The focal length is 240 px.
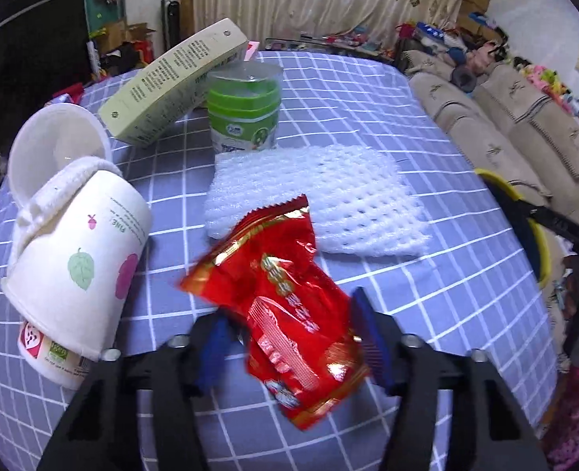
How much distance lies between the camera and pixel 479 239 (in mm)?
165

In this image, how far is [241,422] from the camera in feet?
0.29

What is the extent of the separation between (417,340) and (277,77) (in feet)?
0.53

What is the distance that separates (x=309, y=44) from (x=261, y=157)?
249.2cm

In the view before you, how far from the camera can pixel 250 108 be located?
136 millimetres

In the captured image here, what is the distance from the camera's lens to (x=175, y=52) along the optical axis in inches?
4.50

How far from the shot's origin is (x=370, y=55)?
1817mm

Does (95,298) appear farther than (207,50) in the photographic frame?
No

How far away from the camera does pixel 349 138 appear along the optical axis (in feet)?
0.69

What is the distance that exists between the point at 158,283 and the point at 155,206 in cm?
5.7

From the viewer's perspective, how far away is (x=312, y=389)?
9.0 centimetres

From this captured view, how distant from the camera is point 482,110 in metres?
1.21

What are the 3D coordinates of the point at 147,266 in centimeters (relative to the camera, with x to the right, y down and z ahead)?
(-8.3, 1.8, 12.4)

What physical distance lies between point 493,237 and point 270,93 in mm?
228

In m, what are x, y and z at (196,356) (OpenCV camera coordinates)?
(-0.031, 0.041, 0.070)

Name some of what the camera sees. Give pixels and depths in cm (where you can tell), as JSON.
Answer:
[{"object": "bin", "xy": [538, 227]}, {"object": "green-lidded tub", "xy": [246, 108], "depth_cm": 13.5}, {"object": "red foil snack wrapper", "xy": [290, 291], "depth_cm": 10.8}, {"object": "white foam net", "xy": [333, 195]}, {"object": "blue checked tablecloth", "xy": [432, 298], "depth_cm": 13.2}, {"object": "tipped white paper cup", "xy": [77, 267]}]

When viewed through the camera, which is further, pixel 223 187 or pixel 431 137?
pixel 431 137

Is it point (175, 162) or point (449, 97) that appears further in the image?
point (449, 97)
